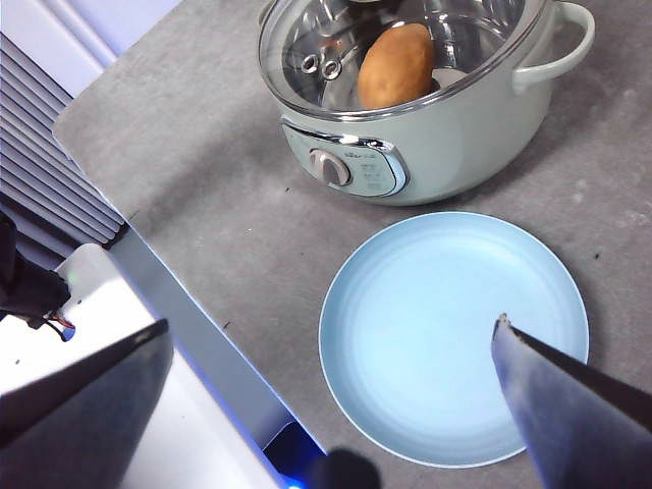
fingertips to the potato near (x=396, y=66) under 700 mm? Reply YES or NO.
YES
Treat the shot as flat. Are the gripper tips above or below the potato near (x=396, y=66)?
The gripper tips appear below the potato near (x=396, y=66) in the shot.
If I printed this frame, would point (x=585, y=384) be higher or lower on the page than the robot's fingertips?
In the frame, point (x=585, y=384) appears lower than the robot's fingertips.
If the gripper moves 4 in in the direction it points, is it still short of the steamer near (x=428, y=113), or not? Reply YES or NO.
YES
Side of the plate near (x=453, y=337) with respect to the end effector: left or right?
Right, I think.
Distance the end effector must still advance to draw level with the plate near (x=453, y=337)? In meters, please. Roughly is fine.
0.20 m in the pointing direction.
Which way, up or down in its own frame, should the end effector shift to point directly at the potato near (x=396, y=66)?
For pointing at the potato near (x=396, y=66), the required vertical shift in the gripper's frame is up.
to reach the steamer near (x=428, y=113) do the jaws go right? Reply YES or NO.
YES
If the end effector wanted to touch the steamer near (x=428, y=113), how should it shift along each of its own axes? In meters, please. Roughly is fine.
It's 0.07 m to the right, 0.04 m up and 0.22 m forward in the gripper's frame.
